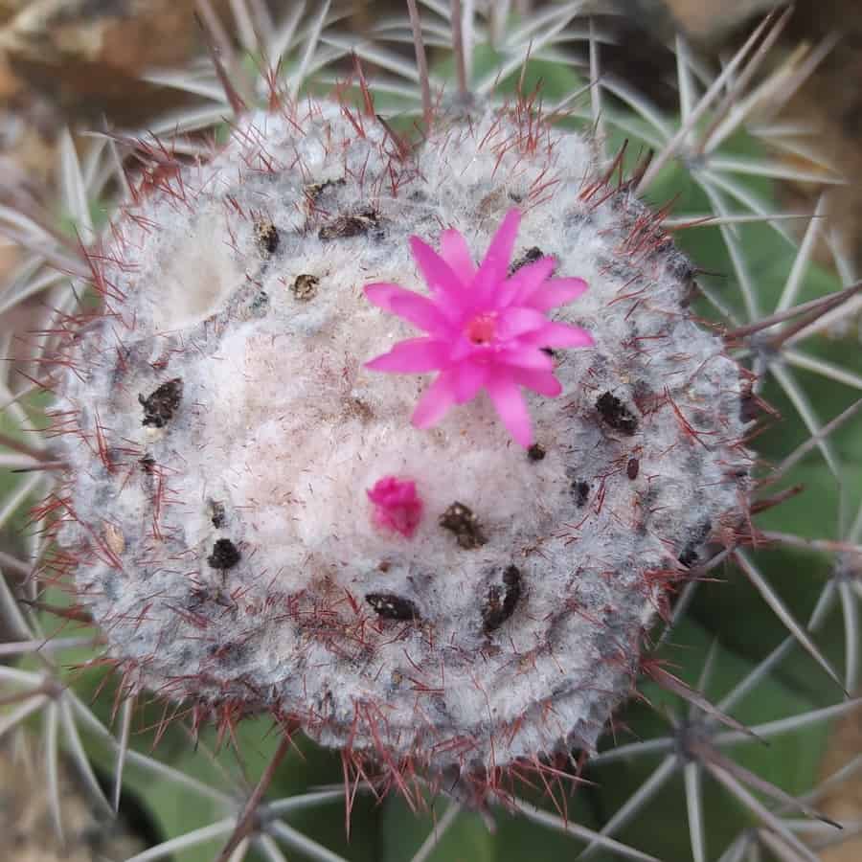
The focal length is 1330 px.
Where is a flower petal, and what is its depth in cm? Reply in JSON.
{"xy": [496, 259], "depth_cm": 13.1}
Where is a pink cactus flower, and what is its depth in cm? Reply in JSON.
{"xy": [480, 327], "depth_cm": 12.9}
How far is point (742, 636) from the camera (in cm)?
18.9
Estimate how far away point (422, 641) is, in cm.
14.2
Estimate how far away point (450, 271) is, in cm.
13.0
